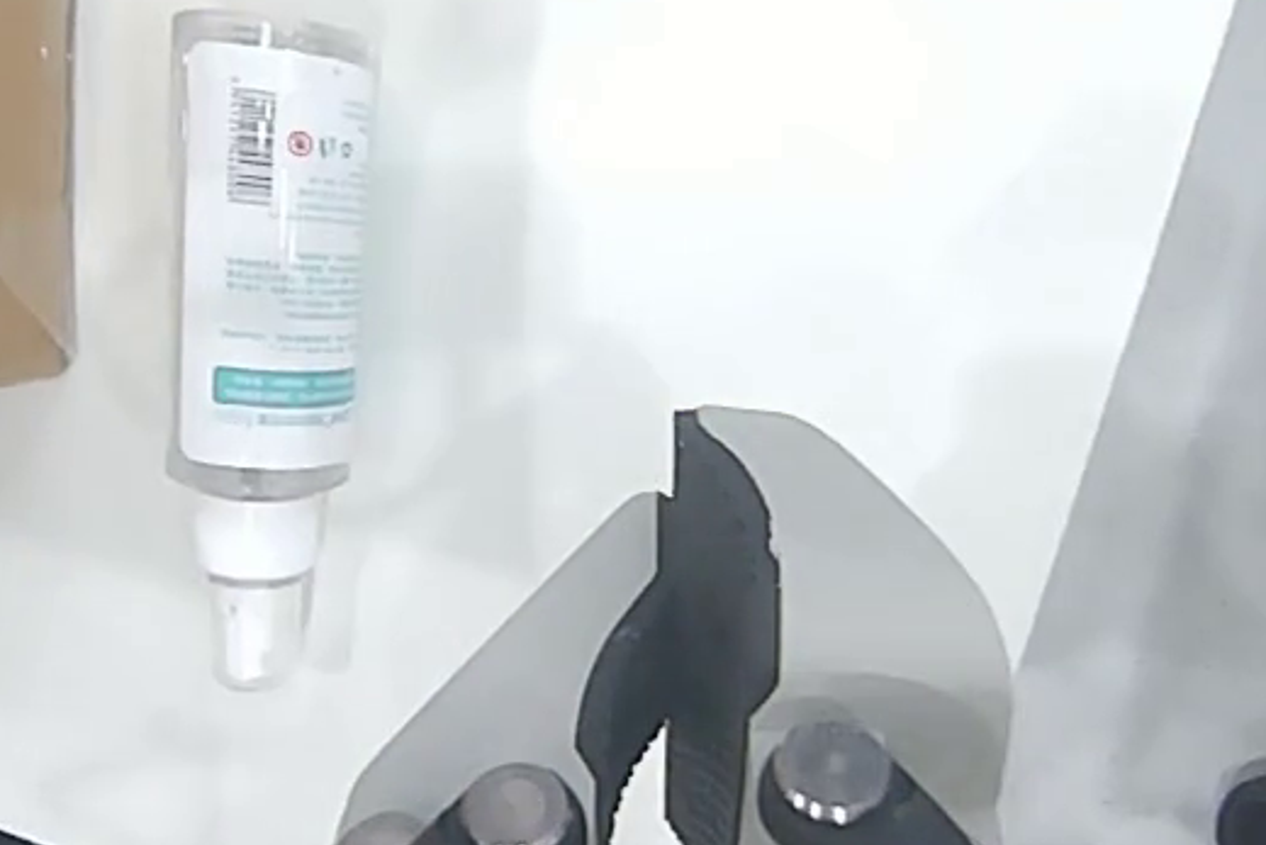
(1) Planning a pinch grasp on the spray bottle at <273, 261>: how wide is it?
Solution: ~1.4 inches
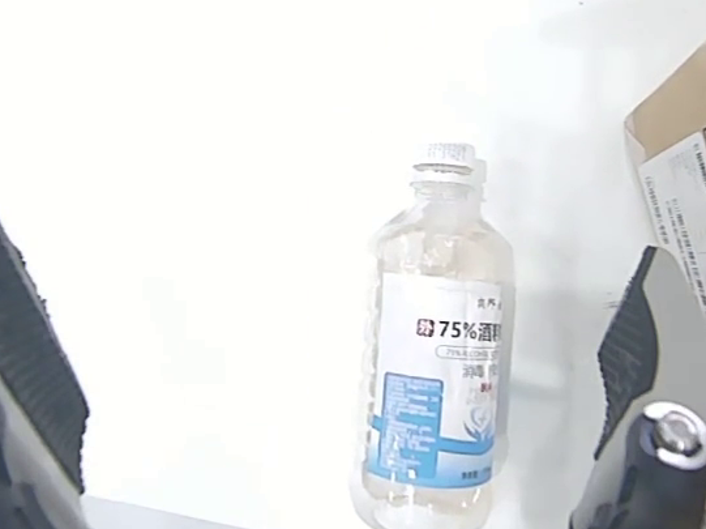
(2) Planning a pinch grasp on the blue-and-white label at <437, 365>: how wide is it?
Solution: ~2.2 inches
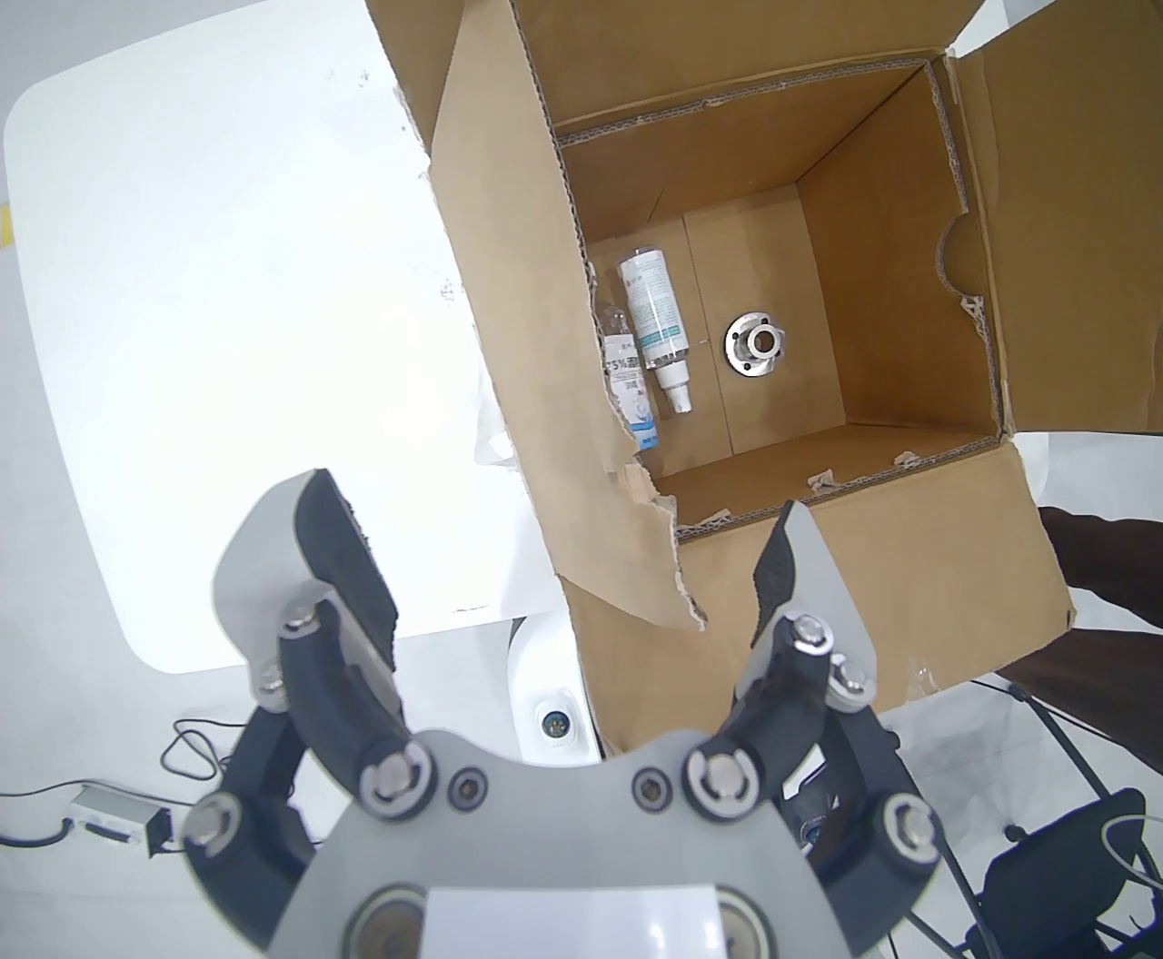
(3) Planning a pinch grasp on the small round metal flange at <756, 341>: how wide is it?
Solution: ~2.1 inches
